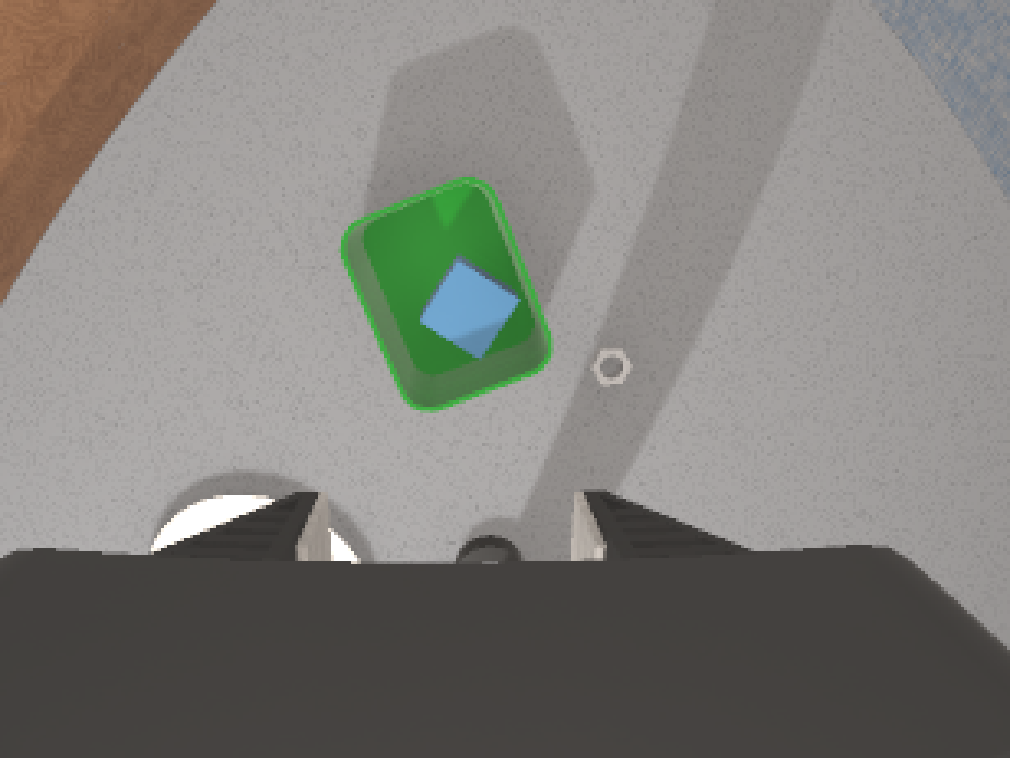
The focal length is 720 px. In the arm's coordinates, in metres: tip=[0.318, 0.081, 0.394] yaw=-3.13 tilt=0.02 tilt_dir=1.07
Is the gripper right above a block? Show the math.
Block: pixel (467, 306)
Spot straight below the gripper: (455, 298)
Offset right in the picture: about 0.008 m
Offset up in the picture: about -0.005 m
Picture right, in the arm's axes = (cos(yaw), sin(yaw)) = (cos(-3.13), sin(-3.13)) = (-1.000, -0.012)
Picture up, in the arm's axes = (-sin(yaw), cos(yaw)) = (0.012, -1.000)
Move = offset right * picture right + offset up * picture up = 0.008 * (-1.000, -0.012) + (-0.005) * (0.012, -1.000) = (-0.008, 0.005) m
Goal = tip + move = (0.318, 0.081) + (-0.008, 0.005) = (0.310, 0.086) m
Length of the move = sqrt((-0.008)^2 + 0.005^2) = 0.009 m
Lined up (within 0.02 m)? 0.009 < 0.02, so yes
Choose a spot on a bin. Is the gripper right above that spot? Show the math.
Bin: pixel (411, 277)
Spot straight below the gripper: (455, 298)
Offset right in the picture: about -0.031 m
Offset up in the picture: about 0.008 m
Picture right, in the arm's axes = (cos(yaw), sin(yaw)) = (cos(-3.13), sin(-3.13)) = (-1.000, -0.012)
Picture up, in the arm's axes = (-sin(yaw), cos(yaw)) = (0.012, -1.000)
Move = offset right * picture right + offset up * picture up = -0.031 * (-1.000, -0.012) + 0.008 * (0.012, -1.000) = (0.031, -0.008) m
Goal = tip + move = (0.318, 0.081) + (0.031, -0.008) = (0.349, 0.073) m
Length of the move = sqrt(0.031^2 + (-0.008)^2) = 0.032 m
Lined up (within 0.02 m)? 0.032 >= 0.02, so no
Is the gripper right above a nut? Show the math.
Nut: pixel (605, 352)
Spot straight below the gripper: (455, 298)
Offset right in the picture: about 0.106 m
Offset up in the picture: about -0.043 m
Picture right, in the arm's axes = (cos(yaw), sin(yaw)) = (cos(-3.13), sin(-3.13)) = (-1.000, -0.012)
Picture up, in the arm's axes = (-sin(yaw), cos(yaw)) = (0.012, -1.000)
Move = offset right * picture right + offset up * picture up = 0.106 * (-1.000, -0.012) + (-0.043) * (0.012, -1.000) = (-0.107, 0.042) m
Goal = tip + move = (0.318, 0.081) + (-0.107, 0.042) = (0.211, 0.123) m
Length of the move = sqrt((-0.107)^2 + 0.042^2) = 0.115 m
Lined up (within 0.02 m)? 0.115 >= 0.02, so no
